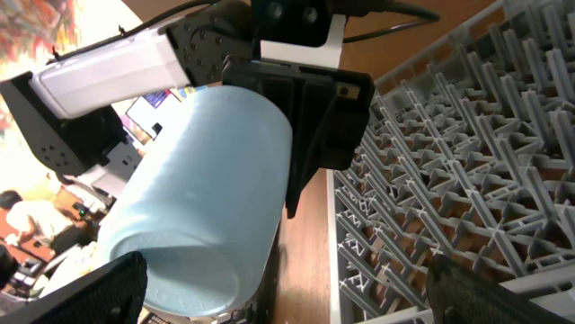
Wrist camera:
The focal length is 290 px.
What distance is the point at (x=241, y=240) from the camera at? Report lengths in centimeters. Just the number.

9.5

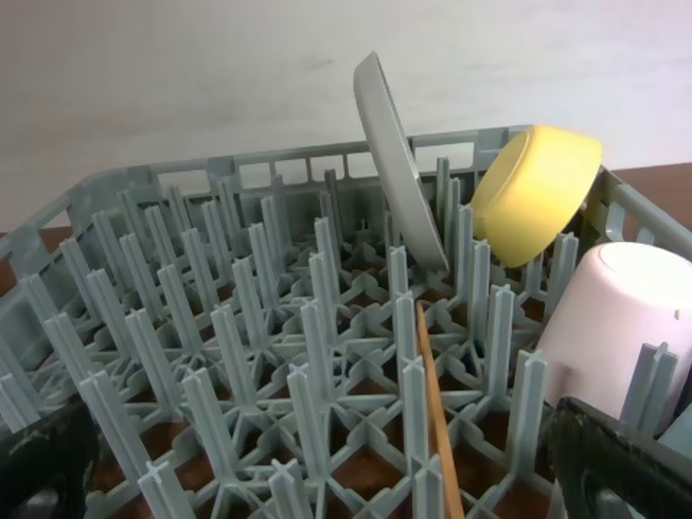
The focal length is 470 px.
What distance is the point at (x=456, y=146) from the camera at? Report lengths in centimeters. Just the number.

53.4

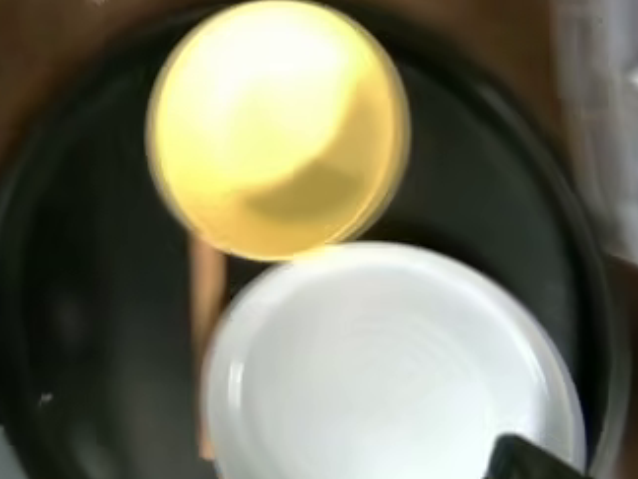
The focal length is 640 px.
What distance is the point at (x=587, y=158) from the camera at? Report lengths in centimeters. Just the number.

31.0

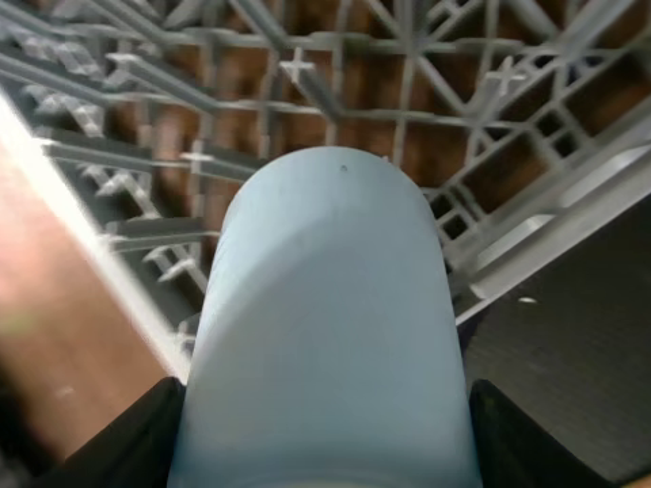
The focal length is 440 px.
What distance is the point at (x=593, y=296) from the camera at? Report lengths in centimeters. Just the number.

23.3

